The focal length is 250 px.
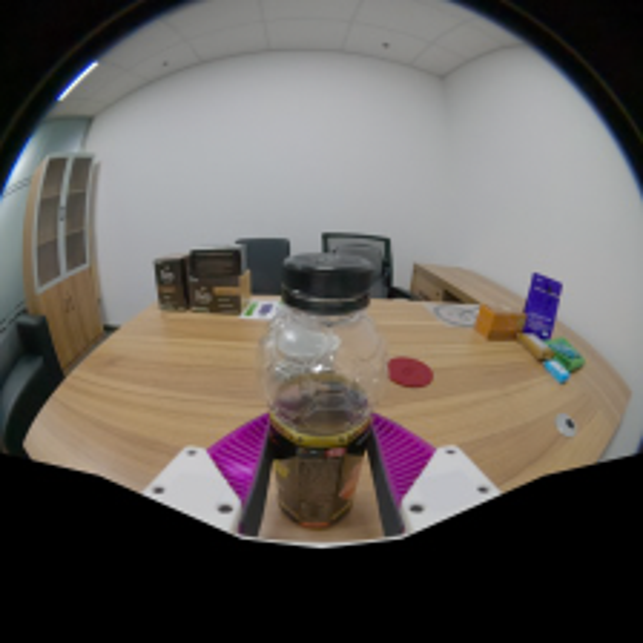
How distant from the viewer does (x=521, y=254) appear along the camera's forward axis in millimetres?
1019

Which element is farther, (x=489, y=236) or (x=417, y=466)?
(x=489, y=236)

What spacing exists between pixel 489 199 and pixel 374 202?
2.707 ft

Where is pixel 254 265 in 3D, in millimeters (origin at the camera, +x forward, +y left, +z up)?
(1515, 435, 344)

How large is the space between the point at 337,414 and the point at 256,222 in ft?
5.793

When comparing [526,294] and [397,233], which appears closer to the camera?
[526,294]

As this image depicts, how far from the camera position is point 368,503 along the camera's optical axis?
19.9cm

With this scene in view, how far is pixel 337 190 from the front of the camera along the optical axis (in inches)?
62.31

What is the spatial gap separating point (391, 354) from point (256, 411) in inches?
11.05

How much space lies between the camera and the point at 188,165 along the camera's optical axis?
4.614 feet

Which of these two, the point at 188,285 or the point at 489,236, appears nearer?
the point at 188,285

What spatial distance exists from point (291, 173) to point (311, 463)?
178.6 cm

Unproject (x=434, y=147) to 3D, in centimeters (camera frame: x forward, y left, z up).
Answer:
(145.1, -87.0, 134.1)

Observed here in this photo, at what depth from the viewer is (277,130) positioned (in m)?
1.376

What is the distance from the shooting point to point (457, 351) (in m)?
0.492

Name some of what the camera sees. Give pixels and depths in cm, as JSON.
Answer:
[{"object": "wooden table", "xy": [173, 374], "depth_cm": 36.6}, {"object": "black lid", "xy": [328, 279], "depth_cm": 9.0}]

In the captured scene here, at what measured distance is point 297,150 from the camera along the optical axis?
1.451m

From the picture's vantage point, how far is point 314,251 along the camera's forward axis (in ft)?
5.704
